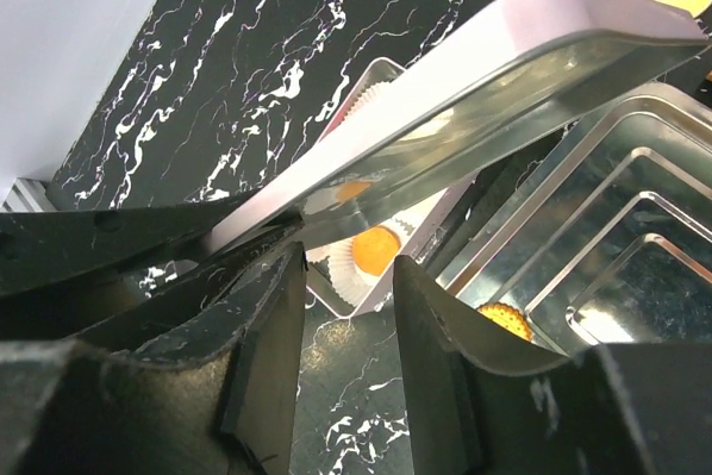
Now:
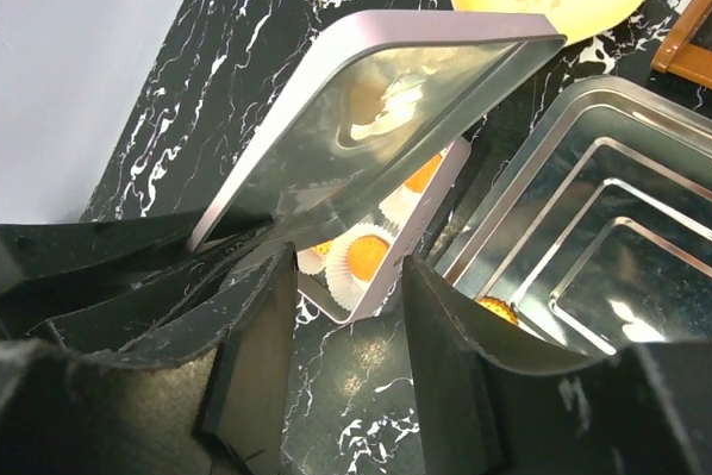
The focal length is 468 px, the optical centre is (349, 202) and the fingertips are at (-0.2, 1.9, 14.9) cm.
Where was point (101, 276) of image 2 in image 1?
[93, 276]
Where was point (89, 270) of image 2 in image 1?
[84, 275]
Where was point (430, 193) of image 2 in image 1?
[452, 188]
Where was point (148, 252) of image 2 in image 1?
[157, 252]
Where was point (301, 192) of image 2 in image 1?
[334, 189]
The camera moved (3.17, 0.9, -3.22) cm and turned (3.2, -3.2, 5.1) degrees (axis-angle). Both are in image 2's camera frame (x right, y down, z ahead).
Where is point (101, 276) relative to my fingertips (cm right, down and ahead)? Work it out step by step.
In image 1: (93, 276)
Lens distortion: small
Without the rotation = (93, 276) rotated by (-3.2, 3.2, -5.1) degrees = (132, 322)
Shift in y = 322 - 276 = 46 px
Pixels from centre = 322 - 202 = 120 px
Depth = (focal length × move down - pixels from centre × move ahead) / shift = (468 × 0.9 - 120 × (-3.22)) / 46 = (421.2 - (-386.4)) / 46 = 807.6 / 46 = 17.6 cm
Right of the camera = (x - centre x) × depth / focal length = (101 - 349) × 17.6 / 468 = -9.3 cm
Down from the camera = (y - centre y) × depth / focal length = (276 - 202) × 17.6 / 468 = 2.8 cm
From the fingertips = (right, down, depth) - fingertips = (-9.3, 2.8, 17.6) - (-0.2, 1.9, 14.9) = (-9.1, 0.9, 2.7) cm
If I closed now, would that point be between the fingertips? no
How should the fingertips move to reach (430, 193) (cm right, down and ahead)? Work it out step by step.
In image 1: (452, 188)
Lens distortion: small
Without the rotation = (452, 188) rotated by (-3.2, 3.2, -5.1) degrees = (479, 204)
Shift in x = 479 - 430 = 49 px
Pixels from centre = 479 - 349 = 130 px
Depth = (focal length × move right - pixels from centre × move ahead) / shift = (468 × 3.17 - 130 × (-3.22)) / 49 = (1483.56 - (-418.6)) / 49 = 1902.16 / 49 = 38.8 cm
Right of the camera = (x - centre x) × depth / focal length = (430 - 349) × 38.8 / 468 = 6.7 cm
Down from the camera = (y - centre y) × depth / focal length = (193 - 202) × 38.8 / 468 = -0.7 cm
From the fingertips = (right, down, depth) - fingertips = (6.7, -0.7, 38.8) - (-0.2, 1.9, 14.9) = (6.9, -2.6, 23.9) cm
If I closed now, would that point be between the fingertips? no
